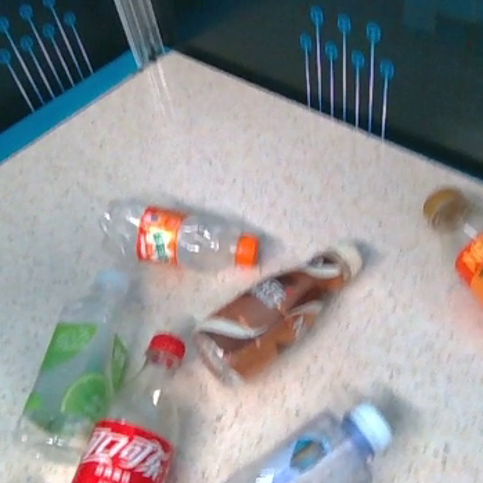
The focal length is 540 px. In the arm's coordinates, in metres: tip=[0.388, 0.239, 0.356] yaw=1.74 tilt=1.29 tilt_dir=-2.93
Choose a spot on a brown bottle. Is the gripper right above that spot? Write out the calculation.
Brown bottle: pixel (274, 310)
Going straight down, the gripper lands: below the image
Gap right in the image: about -0.011 m
Gap up in the image: about 0.199 m
Image right, in the arm's axes = (cos(yaw), sin(yaw)) = (cos(1.74), sin(1.74)) = (-0.168, 0.986)
Image up, in the arm's axes = (-sin(yaw), cos(yaw)) = (-0.986, -0.168)
Move = gap right * image right + gap up * image up = -0.011 * (-0.168, 0.986) + 0.199 * (-0.986, -0.168) = (-0.194, -0.044) m
New position = tip + move = (0.388, 0.239) + (-0.194, -0.044) = (0.194, 0.195) m
Length of the move = sqrt((-0.194)^2 + (-0.044)^2) = 0.199 m
Lined up (within 0.02 m)? 0.199 >= 0.02, so no
